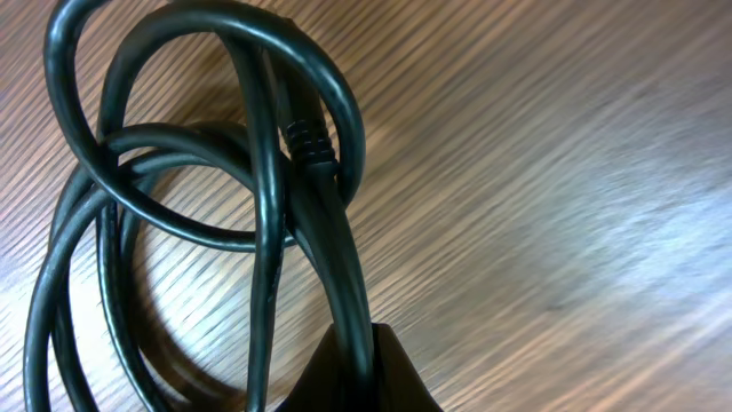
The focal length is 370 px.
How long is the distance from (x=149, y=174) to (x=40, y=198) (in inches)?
2.02

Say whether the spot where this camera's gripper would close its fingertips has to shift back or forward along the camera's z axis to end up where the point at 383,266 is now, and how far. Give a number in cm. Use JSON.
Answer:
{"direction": "forward", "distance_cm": 3.3}

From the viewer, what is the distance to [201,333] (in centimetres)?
13.1

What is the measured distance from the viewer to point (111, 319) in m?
0.123

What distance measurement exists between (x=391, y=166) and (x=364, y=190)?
0.039ft

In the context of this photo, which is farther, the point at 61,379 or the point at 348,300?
the point at 61,379

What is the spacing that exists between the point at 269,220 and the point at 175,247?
0.068 meters

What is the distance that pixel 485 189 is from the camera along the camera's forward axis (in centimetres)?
12.4

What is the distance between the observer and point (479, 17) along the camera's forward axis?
0.378ft

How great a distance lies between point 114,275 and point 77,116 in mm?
53

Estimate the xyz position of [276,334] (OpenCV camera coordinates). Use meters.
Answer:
(-0.030, 0.046, 0.131)

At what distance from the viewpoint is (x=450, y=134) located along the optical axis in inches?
4.75

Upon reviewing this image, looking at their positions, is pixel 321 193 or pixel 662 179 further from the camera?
pixel 662 179

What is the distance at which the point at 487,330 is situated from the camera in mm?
132

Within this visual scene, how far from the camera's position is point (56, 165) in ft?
0.399

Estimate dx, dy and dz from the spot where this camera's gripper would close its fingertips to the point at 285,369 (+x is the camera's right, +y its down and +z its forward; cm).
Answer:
(-2.7, 2.4, 3.8)

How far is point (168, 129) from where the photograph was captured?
0.089 m

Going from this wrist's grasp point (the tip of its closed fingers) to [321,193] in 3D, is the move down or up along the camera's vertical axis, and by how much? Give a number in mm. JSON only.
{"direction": "up", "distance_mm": 37}

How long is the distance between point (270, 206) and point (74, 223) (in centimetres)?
7.4

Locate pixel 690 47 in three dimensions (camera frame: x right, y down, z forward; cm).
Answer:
(10.5, -5.0, 11.7)

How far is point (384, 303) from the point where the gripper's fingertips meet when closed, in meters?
0.036

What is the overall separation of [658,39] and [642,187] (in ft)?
0.155

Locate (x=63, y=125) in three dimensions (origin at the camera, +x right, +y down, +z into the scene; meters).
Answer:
(-0.078, -0.021, 0.096)

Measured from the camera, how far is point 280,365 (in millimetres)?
133

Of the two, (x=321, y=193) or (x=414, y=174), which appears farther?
(x=414, y=174)
